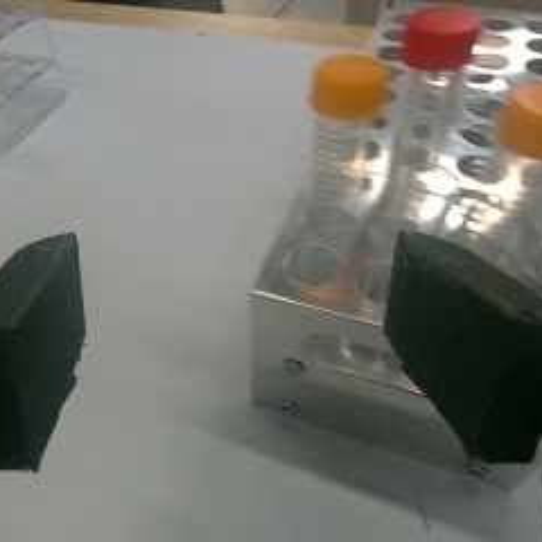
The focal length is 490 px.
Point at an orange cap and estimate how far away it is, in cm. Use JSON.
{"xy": [351, 75], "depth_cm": 13.4}
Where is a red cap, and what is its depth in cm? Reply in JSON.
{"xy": [441, 30], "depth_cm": 13.4}
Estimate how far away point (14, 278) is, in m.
0.08
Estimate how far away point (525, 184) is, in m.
0.13
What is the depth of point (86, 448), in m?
0.20
